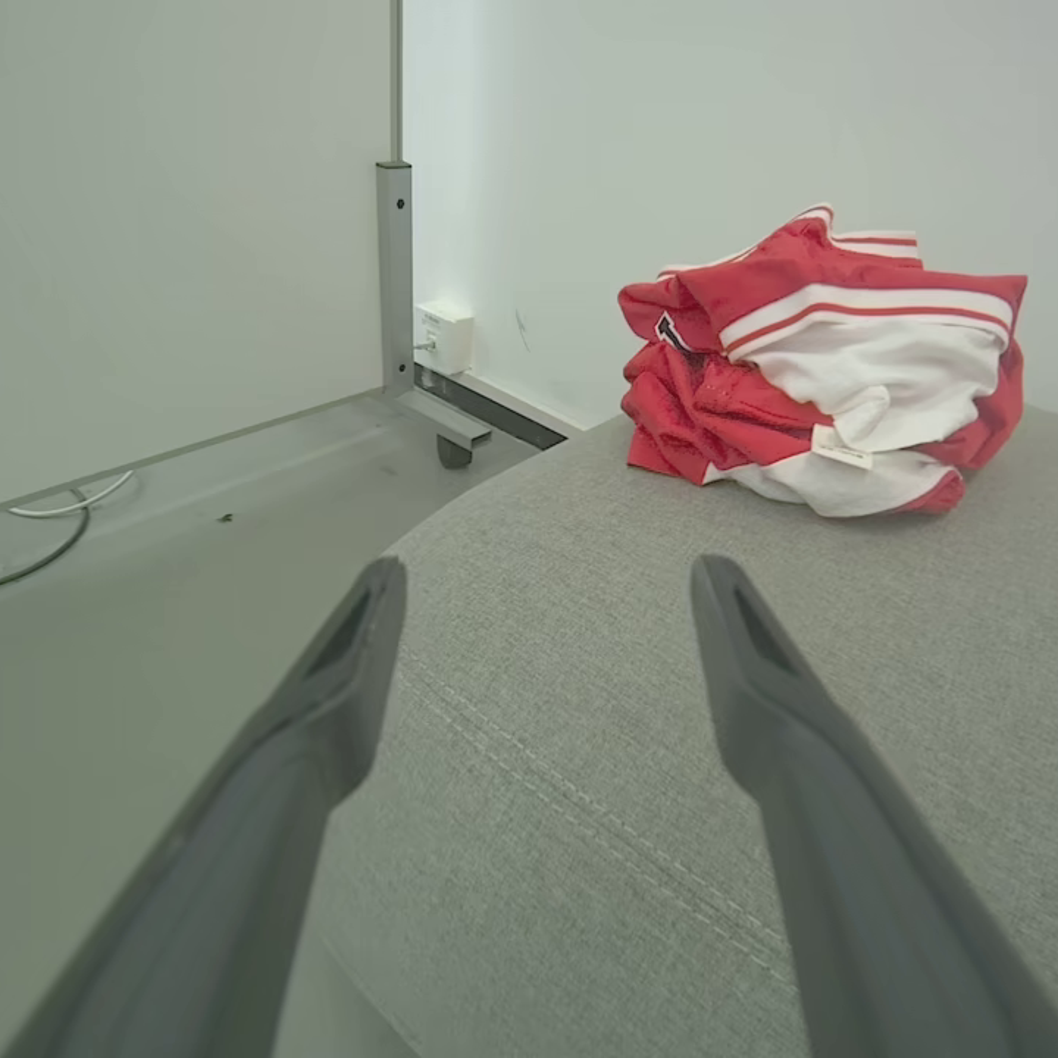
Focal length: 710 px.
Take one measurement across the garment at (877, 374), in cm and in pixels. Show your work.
Real span ≈ 20.8 cm
Opposite edges: (622, 310), (1021, 410)
Apparent span = sqrt((1021 - 622)^2 + (410 - 310)^2) = 411 px
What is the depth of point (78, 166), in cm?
57.1
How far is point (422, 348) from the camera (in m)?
1.072
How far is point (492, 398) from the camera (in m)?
1.051
